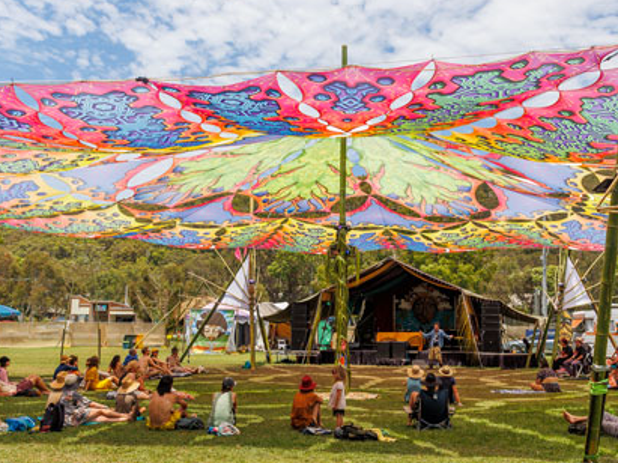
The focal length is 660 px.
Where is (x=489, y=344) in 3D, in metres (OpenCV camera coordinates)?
(7.10, 4.46, 25.68)

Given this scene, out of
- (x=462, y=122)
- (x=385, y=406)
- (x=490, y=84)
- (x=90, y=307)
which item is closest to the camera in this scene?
(x=490, y=84)

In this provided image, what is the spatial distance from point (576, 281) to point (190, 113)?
21.4m

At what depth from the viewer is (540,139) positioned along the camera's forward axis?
10.2m

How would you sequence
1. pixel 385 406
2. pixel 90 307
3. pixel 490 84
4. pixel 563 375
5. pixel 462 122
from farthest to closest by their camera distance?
pixel 90 307 → pixel 563 375 → pixel 385 406 → pixel 462 122 → pixel 490 84

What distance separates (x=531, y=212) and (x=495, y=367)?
421 inches

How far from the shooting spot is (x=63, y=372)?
36.9 ft

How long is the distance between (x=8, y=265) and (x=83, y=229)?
3896 centimetres

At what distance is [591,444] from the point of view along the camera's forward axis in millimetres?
7159

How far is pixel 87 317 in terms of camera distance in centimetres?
5164

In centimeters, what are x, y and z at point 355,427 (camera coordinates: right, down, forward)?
(65, 271, 914)

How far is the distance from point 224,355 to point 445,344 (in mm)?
11388

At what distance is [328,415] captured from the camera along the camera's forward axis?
11019 mm

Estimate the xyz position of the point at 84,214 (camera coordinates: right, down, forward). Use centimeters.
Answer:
(-543, -42, 1658)

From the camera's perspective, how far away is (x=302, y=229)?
805 inches

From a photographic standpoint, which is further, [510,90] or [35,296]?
[35,296]

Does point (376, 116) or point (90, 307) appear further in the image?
point (90, 307)

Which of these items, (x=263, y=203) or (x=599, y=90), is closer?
(x=599, y=90)

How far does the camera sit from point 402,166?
13692mm

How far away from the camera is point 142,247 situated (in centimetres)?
7191

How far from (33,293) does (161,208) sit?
151ft

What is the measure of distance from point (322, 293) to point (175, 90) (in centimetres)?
1466

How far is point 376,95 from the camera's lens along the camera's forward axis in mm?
8495
